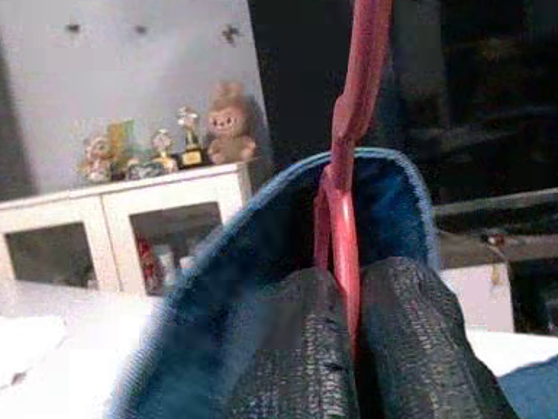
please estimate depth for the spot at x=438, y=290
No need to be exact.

8 centimetres from the camera.

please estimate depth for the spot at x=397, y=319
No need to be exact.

7 centimetres from the camera.

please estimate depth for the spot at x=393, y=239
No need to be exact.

14 centimetres from the camera.

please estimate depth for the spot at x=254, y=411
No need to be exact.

6 centimetres from the camera.

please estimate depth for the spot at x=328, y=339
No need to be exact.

7 centimetres from the camera.

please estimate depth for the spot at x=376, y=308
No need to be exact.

8 centimetres from the camera.

